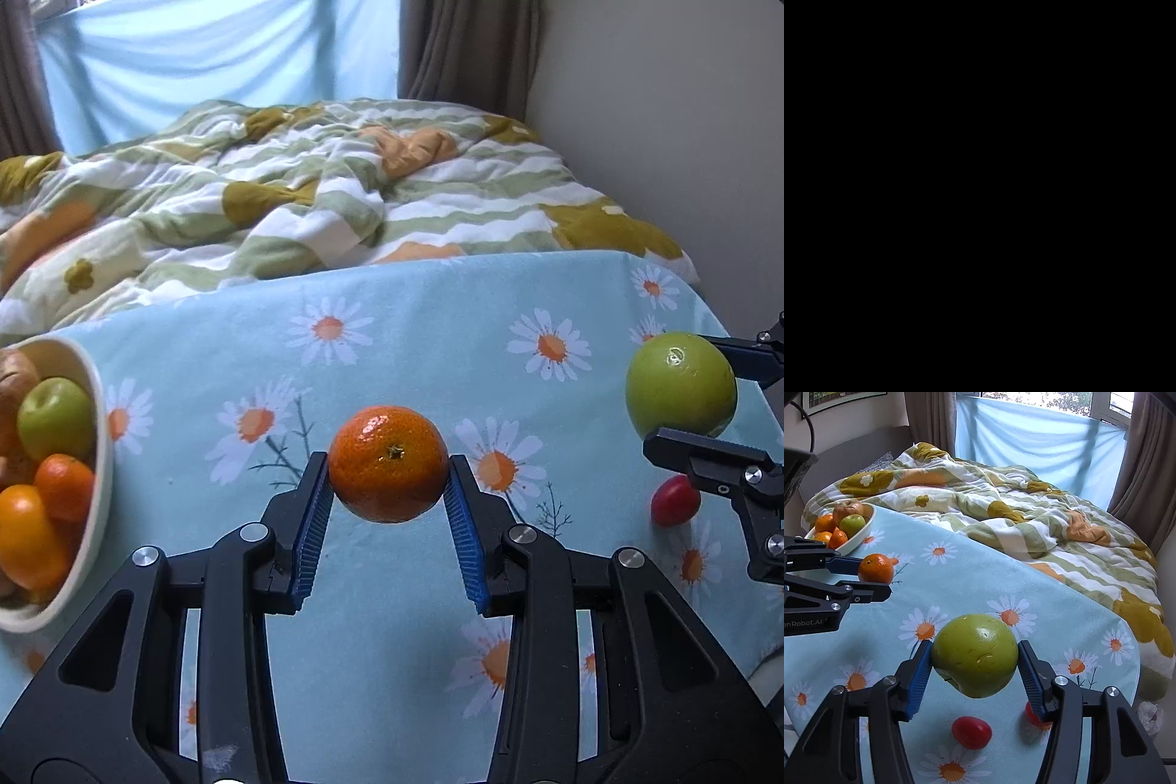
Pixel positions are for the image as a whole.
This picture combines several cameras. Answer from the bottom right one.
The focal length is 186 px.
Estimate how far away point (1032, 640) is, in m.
0.19
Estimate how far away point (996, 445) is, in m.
1.07
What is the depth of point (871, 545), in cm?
28.7
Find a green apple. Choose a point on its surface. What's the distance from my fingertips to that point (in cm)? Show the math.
Where the fingertips would meet: at (975, 649), depth ~ 12.9 cm
Green apple: at (975, 656), depth ~ 9.4 cm
Ahead = object depth - fingertip depth = 9.4 - 12.9 = -3.5 cm
Right of the fingertips ~ 0.0 cm
Down from the fingertips ~ -0.6 cm
Straight-line distance = sqrt(ahead**2 + right**2 + down**2) = sqrt((-3.5)**2 + 0.0**2 + (-0.6)**2) = 3.6 cm
